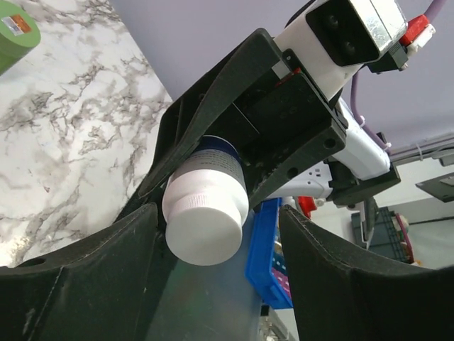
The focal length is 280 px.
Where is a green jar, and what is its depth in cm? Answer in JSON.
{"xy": [19, 32], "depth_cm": 29.1}
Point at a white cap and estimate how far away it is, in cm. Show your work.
Position in the image: (203, 232)
Endpoints: (167, 228), (241, 228)
Size in pixels = 241 − 167 = 74 px
Physical size ≈ 3.7 cm
Depth = focal length × physical size / size in pixels = 280 × 3.7 / 74 = 14.0 cm
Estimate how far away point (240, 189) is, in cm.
15.7
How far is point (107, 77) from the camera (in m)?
0.537
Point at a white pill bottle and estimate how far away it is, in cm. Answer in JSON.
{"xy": [206, 202], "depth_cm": 13.4}
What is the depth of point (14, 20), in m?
0.291
